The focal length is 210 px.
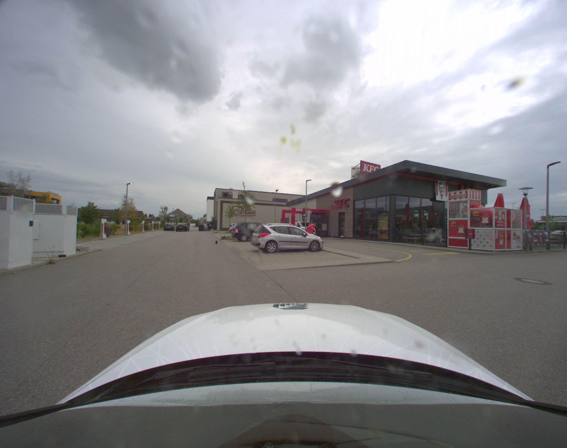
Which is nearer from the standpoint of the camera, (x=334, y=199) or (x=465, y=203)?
(x=465, y=203)

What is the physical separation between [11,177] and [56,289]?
172 ft

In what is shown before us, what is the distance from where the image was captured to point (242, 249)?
1199 centimetres

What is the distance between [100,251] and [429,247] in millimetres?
20080

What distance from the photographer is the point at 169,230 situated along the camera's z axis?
45587 millimetres

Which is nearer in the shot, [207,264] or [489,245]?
[207,264]

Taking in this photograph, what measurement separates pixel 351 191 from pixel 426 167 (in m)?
7.24

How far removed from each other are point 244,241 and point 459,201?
16.1 meters

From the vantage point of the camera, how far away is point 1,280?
567cm

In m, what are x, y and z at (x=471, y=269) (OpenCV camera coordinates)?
(6.47, 1.64, 7.47)

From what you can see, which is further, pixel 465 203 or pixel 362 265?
pixel 465 203

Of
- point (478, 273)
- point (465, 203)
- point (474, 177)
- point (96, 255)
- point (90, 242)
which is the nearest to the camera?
point (478, 273)

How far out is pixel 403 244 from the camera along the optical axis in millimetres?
16139

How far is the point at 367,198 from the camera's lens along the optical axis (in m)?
21.0

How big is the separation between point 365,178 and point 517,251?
1177cm

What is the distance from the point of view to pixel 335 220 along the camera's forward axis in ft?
84.5

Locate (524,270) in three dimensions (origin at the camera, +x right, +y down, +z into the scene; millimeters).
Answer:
(8548, 1685, 7638)

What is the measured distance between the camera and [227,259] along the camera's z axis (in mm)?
8640

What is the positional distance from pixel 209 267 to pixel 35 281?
14.1 ft

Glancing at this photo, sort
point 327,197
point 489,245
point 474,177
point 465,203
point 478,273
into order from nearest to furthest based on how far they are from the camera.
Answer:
point 478,273 < point 489,245 < point 465,203 < point 474,177 < point 327,197

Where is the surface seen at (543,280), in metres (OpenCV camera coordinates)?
(7.49, 1.67, 6.22)

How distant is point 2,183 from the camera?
107ft

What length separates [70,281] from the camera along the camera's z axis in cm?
552
